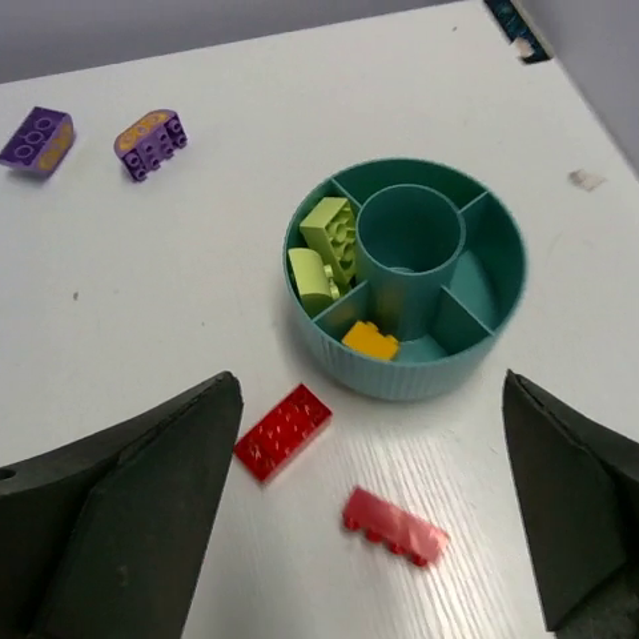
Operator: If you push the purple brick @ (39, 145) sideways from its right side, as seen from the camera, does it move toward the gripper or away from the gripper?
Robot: away from the gripper
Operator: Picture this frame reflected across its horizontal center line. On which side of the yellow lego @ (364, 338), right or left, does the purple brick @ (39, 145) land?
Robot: left
